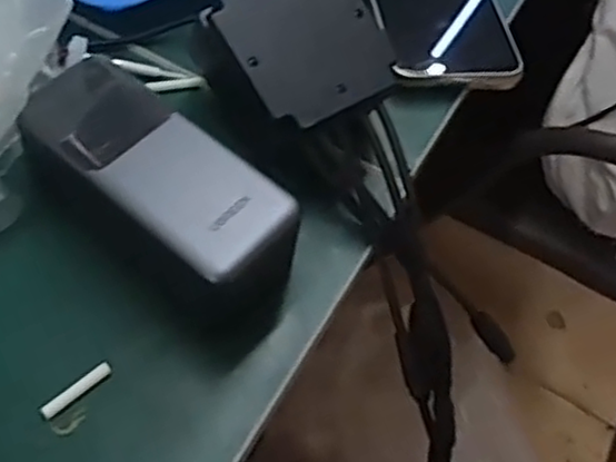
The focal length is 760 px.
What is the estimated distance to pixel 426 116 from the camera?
419 millimetres

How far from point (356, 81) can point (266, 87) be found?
0.141 ft

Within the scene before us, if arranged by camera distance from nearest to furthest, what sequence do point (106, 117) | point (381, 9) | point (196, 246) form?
point (196, 246) < point (106, 117) < point (381, 9)

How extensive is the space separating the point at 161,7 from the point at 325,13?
0.400ft

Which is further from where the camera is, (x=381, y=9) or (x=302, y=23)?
(x=381, y=9)

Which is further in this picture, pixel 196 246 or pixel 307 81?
pixel 307 81

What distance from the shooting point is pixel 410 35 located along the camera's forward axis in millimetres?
433

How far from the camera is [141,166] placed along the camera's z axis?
311mm

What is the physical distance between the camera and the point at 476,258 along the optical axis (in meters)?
1.012

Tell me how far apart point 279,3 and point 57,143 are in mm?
123

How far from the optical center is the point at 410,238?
1.207 feet

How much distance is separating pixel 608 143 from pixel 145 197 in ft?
1.392

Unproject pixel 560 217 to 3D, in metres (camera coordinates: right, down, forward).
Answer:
(0.258, -0.016, 0.808)

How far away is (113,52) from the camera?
40.8 cm

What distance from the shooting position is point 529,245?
0.832 meters

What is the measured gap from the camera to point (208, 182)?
313mm

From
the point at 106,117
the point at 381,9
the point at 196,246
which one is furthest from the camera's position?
the point at 381,9

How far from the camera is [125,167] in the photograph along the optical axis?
30.9 centimetres

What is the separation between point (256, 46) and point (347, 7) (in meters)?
0.052

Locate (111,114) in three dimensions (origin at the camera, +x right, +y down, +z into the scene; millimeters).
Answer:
(-92, -55, 346)

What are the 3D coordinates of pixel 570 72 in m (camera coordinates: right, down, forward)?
(0.252, -0.154, 0.750)

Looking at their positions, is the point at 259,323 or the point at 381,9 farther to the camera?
the point at 381,9

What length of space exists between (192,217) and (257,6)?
113mm
